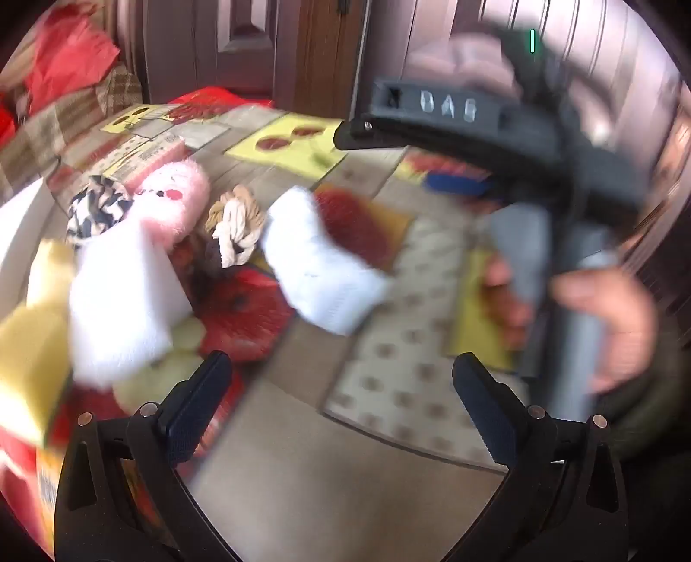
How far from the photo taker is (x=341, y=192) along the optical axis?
212 millimetres

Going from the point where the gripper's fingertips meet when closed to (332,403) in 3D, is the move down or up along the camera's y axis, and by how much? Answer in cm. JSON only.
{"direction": "down", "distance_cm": 2.1}

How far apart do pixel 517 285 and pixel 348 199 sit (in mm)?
142

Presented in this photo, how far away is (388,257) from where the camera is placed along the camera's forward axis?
175 mm

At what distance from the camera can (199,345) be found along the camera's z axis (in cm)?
12.1

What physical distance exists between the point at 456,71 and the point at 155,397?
59.8cm

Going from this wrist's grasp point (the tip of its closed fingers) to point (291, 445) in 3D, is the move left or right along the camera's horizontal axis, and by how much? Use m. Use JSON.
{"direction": "left", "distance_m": 0.022}

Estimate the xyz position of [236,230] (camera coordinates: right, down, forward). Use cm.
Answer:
(-5.7, -2.8, 13.2)

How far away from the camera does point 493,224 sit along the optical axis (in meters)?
0.12

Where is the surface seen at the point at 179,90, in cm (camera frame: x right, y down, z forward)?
(-49.0, -57.9, 52.8)

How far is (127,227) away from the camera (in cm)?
10.4

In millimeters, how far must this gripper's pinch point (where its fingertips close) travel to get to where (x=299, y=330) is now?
25

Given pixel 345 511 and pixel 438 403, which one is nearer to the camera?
pixel 345 511

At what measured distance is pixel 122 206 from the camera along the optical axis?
12.0 centimetres

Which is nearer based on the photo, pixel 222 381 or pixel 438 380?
pixel 222 381

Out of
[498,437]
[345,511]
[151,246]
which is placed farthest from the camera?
[151,246]

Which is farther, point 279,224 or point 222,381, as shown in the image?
point 279,224

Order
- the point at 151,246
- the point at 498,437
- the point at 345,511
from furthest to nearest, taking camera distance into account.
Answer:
1. the point at 151,246
2. the point at 345,511
3. the point at 498,437

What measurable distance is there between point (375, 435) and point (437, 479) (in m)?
0.04

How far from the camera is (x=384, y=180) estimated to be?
0.764 ft

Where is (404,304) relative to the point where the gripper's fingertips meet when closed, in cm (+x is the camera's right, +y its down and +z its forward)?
(3.7, -2.2, 2.3)

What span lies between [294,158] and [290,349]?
0.626 feet

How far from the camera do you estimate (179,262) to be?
14.8 cm

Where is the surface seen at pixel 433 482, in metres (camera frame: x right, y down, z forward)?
(0.043, 0.094, 0.095)

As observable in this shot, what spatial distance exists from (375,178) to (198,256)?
0.17 meters

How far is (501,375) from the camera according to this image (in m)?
0.13

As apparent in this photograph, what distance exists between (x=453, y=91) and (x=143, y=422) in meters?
0.17
